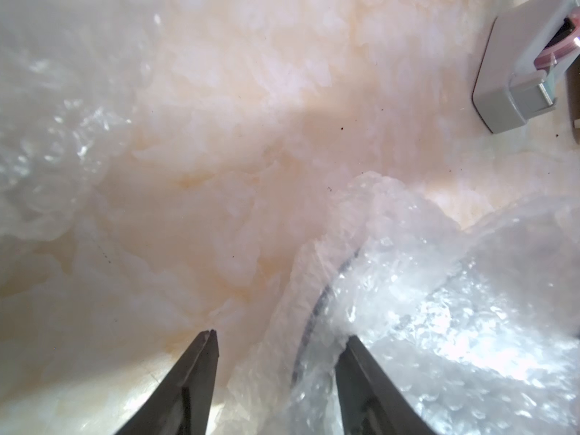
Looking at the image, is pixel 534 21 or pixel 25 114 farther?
pixel 534 21

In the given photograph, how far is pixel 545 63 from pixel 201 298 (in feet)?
1.054

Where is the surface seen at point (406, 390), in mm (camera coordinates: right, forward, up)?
(54, 119, -75)

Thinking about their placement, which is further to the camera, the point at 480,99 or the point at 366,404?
the point at 480,99

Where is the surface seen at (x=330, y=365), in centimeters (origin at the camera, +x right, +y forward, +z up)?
(1.5, 9.3, -5.2)

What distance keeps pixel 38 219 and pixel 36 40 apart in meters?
0.063

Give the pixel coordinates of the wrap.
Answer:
(279,338)

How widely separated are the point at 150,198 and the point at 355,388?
0.104 meters

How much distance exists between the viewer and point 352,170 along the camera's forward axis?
6.42 inches

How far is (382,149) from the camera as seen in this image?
0.177 m

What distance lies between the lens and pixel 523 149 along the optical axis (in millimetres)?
288

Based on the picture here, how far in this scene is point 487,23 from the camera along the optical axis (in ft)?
0.810

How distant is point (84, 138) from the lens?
0.301 feet

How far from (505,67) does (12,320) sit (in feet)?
1.167

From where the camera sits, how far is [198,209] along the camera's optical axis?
0.115 meters

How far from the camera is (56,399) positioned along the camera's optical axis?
89mm

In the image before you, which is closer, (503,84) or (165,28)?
(165,28)

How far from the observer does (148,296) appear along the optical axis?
0.344 feet
